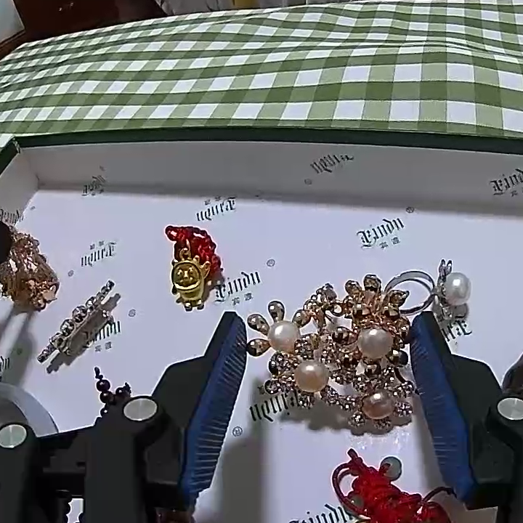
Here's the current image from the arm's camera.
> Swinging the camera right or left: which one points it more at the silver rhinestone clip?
Left.
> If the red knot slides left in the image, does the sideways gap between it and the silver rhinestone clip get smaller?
Yes.
